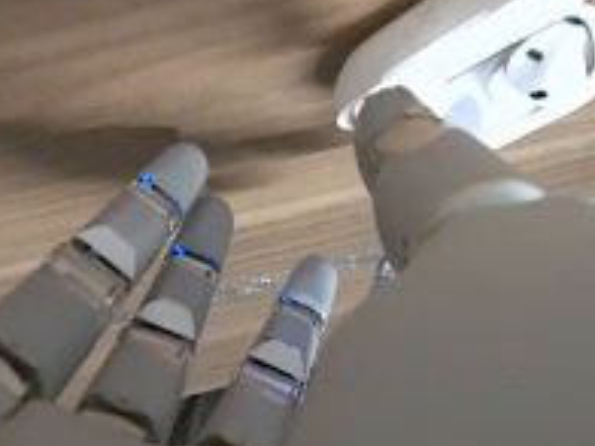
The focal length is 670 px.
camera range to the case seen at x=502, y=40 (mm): 154
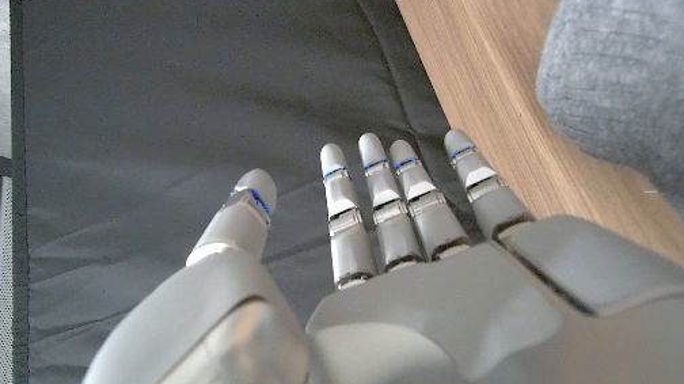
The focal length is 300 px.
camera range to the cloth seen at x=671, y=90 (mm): 89
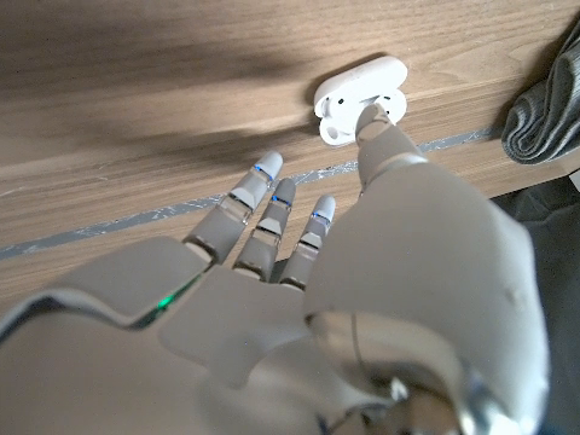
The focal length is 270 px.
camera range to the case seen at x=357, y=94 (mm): 166
